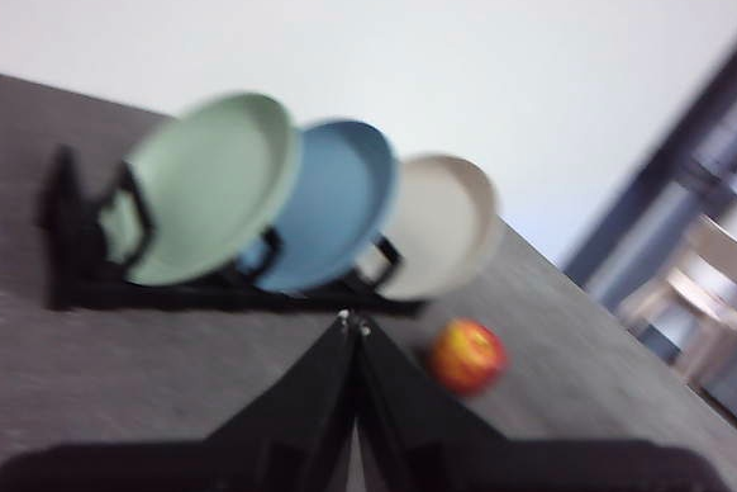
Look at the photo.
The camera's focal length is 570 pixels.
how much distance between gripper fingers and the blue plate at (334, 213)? 42.6 centimeters
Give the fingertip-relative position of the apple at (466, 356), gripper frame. right by 10.8 centimeters, then down by 24.9 centimeters, then forward by 35.4 centimeters
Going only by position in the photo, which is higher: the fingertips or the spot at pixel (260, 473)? the fingertips
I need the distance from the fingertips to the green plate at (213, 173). 41.6 centimeters
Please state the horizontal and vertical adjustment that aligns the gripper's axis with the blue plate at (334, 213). left by 1.8 centimeters, then down by 12.2 centimeters
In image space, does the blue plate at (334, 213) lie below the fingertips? no
